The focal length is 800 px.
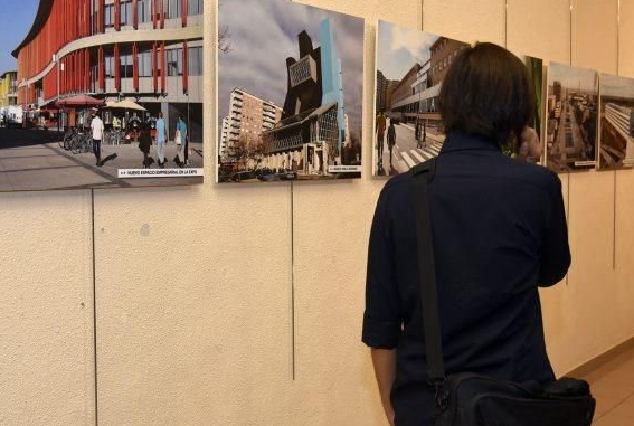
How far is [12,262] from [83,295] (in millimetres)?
265

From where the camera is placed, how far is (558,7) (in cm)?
558

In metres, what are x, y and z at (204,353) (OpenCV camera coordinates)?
(-0.41, 0.51, 2.97)

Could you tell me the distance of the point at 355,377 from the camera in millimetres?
3723

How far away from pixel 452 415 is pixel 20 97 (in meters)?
1.52

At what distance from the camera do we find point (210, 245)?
9.79ft

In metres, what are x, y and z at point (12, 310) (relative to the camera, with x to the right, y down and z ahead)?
(-0.87, 0.28, 2.35)

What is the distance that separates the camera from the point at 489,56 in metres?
1.78

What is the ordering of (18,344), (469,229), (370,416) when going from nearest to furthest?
(469,229) → (18,344) → (370,416)

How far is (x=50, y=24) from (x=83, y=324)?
3.00ft

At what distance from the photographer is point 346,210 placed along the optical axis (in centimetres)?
363

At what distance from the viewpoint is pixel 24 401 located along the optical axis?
2.38 m

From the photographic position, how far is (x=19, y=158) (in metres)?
2.32

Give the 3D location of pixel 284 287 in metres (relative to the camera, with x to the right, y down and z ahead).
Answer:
(-0.13, 0.31, 3.32)

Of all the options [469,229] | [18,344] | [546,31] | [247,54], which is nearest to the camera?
[469,229]

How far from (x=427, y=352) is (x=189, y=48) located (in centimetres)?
153

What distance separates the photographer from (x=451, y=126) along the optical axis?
6.04ft

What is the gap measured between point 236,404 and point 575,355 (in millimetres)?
3613

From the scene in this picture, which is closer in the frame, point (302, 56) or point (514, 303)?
point (514, 303)

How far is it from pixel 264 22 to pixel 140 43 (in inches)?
23.4

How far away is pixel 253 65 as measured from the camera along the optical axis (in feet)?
9.98

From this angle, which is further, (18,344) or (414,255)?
(18,344)

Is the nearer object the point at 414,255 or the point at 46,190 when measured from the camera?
the point at 414,255
